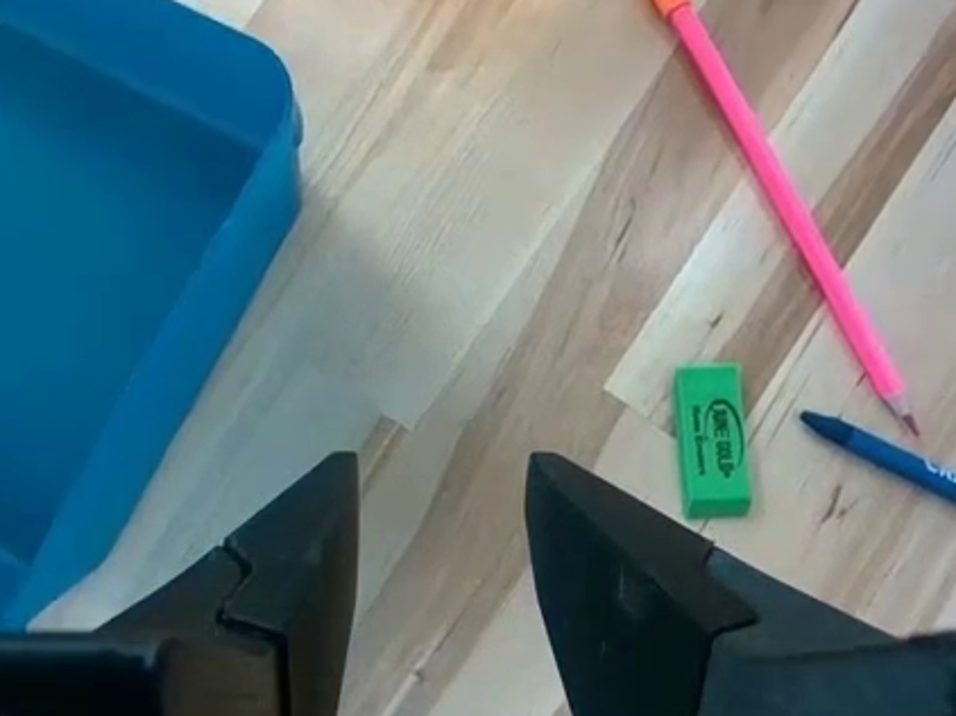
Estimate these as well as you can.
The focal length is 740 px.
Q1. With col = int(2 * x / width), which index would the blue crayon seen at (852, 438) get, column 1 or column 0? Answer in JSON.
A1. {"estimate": "column 1"}

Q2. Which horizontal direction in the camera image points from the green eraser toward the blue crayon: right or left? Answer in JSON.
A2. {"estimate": "right"}

